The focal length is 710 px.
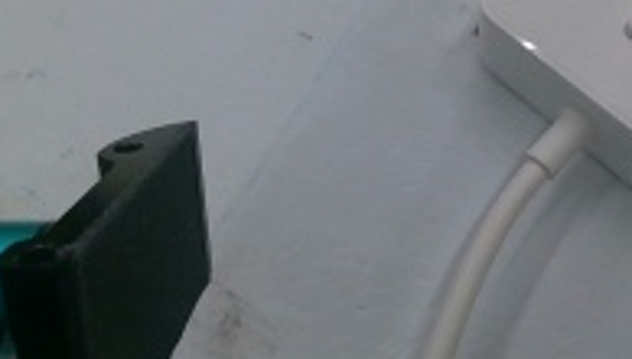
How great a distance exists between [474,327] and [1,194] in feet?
0.508

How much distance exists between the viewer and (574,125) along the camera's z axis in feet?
0.598

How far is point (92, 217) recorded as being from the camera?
0.080 meters

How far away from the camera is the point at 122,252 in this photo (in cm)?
8.3

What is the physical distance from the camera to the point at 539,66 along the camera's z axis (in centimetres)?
18.1

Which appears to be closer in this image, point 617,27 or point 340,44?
point 617,27

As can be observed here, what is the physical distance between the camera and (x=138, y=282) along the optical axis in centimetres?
8.7

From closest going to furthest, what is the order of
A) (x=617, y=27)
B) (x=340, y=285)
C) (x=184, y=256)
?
(x=184, y=256)
(x=617, y=27)
(x=340, y=285)

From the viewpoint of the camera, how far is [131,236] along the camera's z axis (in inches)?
3.36

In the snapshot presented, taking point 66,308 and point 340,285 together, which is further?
point 340,285

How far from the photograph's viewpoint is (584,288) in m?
0.184

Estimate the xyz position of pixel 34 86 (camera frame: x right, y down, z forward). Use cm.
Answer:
(-9.5, -3.2, 25.1)

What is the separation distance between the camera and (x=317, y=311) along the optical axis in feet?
0.653

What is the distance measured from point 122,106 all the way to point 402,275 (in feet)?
0.360

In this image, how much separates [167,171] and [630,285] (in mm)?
137

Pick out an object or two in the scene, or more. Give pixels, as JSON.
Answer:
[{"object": "white cable", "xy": [447, 337]}]

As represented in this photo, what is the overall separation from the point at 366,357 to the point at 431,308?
0.022 m

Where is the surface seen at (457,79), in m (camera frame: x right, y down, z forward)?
(0.044, -0.031, 0.214)
